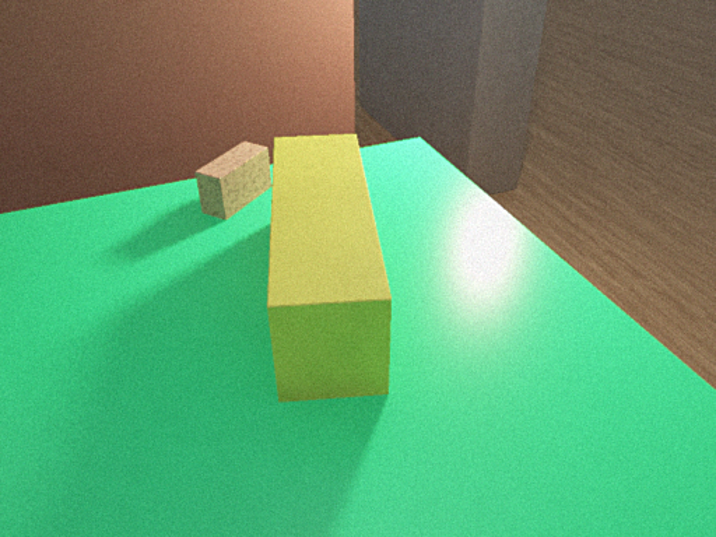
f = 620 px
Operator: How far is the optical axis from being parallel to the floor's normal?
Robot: 54 degrees
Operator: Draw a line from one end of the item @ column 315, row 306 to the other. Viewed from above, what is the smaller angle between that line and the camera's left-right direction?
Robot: 85 degrees
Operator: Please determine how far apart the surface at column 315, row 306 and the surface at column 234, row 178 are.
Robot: 28.3 cm
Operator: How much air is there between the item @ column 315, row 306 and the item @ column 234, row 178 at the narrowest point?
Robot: 4.6 cm
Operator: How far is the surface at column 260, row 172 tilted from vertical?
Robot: 0 degrees
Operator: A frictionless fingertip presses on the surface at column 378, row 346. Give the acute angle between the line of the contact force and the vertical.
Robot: 90 degrees
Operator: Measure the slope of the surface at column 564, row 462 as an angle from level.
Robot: 0 degrees
